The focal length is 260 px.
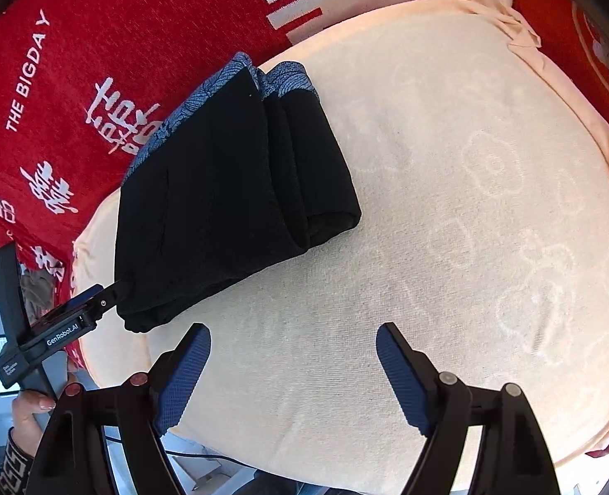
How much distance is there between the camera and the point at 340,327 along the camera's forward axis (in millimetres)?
162

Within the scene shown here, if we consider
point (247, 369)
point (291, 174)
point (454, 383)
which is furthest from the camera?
point (247, 369)

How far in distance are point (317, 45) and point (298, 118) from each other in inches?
4.94

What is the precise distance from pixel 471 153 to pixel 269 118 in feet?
0.459

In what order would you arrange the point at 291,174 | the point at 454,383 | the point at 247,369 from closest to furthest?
1. the point at 454,383
2. the point at 291,174
3. the point at 247,369

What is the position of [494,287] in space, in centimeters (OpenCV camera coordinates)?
(11.2, 2.2, 11.7)

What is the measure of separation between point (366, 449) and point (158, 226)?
0.256 m

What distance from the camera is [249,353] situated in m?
0.197

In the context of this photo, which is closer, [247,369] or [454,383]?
[454,383]

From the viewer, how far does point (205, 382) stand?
0.225 m

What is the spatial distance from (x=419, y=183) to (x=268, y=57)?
0.221 metres

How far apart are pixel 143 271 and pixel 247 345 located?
0.123 metres

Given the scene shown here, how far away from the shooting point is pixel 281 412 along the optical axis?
177mm

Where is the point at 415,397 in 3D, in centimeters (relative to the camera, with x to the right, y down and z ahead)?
(3.8, 5.0, 6.9)

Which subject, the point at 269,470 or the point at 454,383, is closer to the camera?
the point at 454,383

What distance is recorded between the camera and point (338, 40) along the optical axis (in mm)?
188

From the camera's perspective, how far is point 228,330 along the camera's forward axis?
0.211 meters

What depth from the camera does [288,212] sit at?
0.451ft

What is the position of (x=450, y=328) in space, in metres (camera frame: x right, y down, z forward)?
(0.088, 0.047, 0.128)

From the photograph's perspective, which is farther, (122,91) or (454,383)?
(122,91)

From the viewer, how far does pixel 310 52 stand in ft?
0.665

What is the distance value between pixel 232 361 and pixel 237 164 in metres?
0.165

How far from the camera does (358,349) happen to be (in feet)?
0.507
